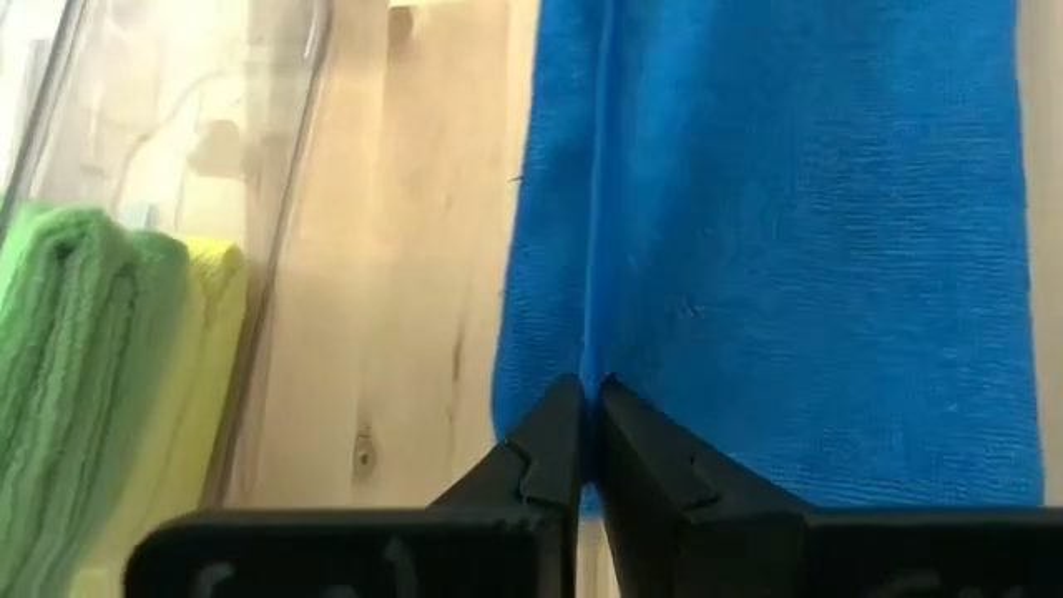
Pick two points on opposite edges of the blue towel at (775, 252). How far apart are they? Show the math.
Actual size ≈ 13.5 cm
Opposite edges: (510, 252), (1025, 252)
Size in the image = 1025 - 510 = 515 px
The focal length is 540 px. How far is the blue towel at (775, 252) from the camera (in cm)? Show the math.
Distance = focal length * actual size / size in the image = 540 * 13.5 / 515 = 14.2 cm
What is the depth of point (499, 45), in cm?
18.0
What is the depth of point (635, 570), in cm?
7.4
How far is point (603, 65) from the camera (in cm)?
16.3
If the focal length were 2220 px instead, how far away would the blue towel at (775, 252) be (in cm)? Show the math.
Distance = focal length * actual size / size in the image = 2220 * 13.5 / 515 = 58.2 cm
